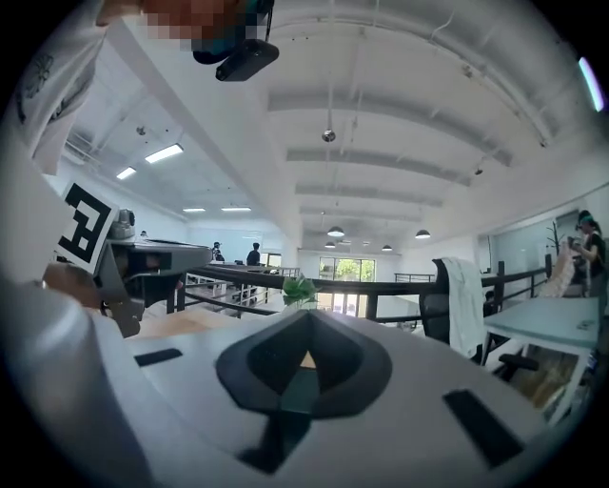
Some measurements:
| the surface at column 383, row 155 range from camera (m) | 2.99 |
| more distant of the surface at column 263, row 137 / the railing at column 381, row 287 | surface at column 263, row 137 |
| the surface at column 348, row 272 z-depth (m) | 6.42 |
